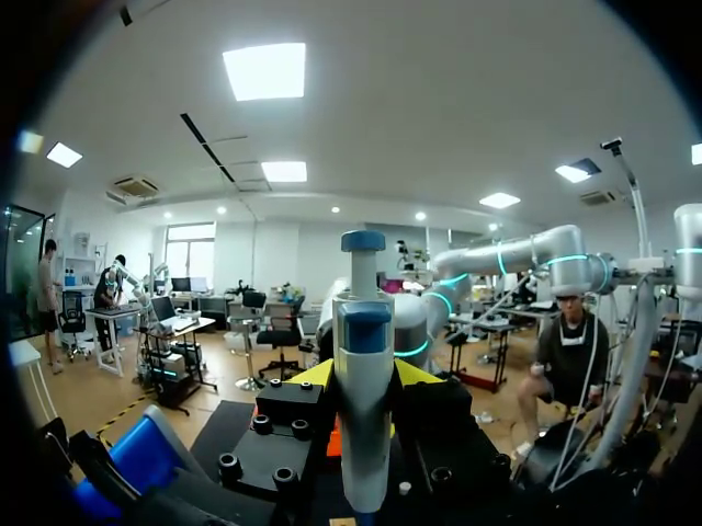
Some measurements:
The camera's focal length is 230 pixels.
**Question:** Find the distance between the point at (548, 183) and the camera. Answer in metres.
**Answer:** 2.60 metres

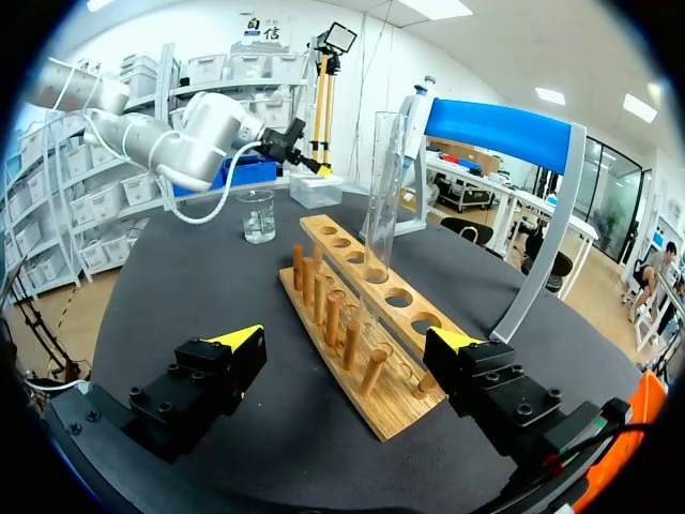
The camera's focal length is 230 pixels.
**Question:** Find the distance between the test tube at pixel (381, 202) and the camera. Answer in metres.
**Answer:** 0.15 metres

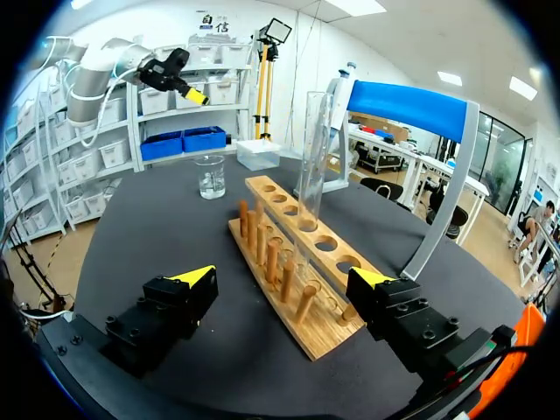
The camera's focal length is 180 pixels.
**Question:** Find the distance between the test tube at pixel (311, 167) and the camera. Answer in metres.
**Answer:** 0.15 metres

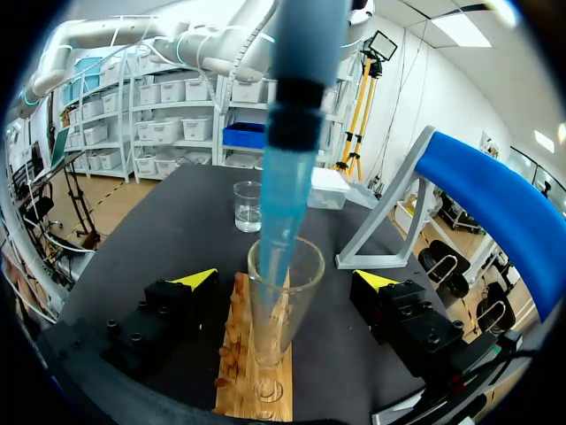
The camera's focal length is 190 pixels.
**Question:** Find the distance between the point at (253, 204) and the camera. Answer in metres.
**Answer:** 0.32 metres

